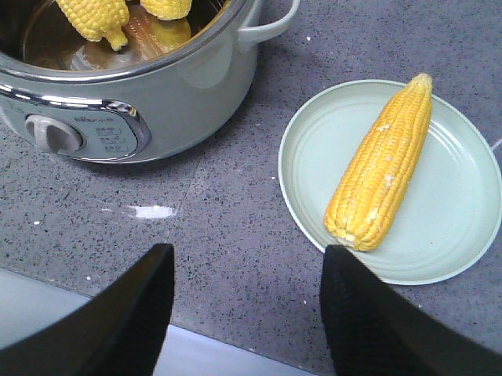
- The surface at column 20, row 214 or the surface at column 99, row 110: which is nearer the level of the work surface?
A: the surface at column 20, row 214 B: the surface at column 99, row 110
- A: the surface at column 20, row 214
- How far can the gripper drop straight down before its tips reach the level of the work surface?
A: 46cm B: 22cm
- B: 22cm
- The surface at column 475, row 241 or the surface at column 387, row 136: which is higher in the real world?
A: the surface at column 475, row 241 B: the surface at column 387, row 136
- B: the surface at column 387, row 136
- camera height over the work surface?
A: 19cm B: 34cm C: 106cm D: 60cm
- B: 34cm
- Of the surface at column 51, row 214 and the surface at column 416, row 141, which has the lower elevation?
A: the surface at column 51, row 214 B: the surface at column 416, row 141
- A: the surface at column 51, row 214
